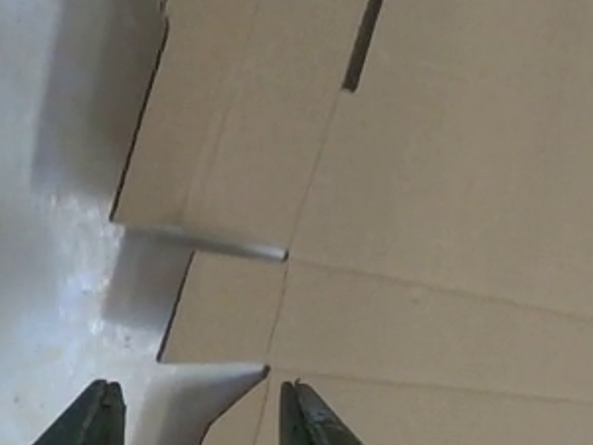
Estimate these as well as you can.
Estimate depth: the spot at pixel (453, 210). Reply in plain English.
=> Around 0.242 metres.
The spot at pixel (14, 28) — depth? Reply in plain English.
=> It's roughly 0.164 metres from the lens.
Give the depth of the spot at pixel (477, 186) relative to the camera. Reply in plain English.
=> 0.245 metres.
How much distance separates the camera from the spot at pixel (360, 204)? Reply in plain English.
=> It's 0.223 metres away.
Report the depth value at the spot at pixel (463, 319). Reply in plain English.
=> Around 0.253 metres.
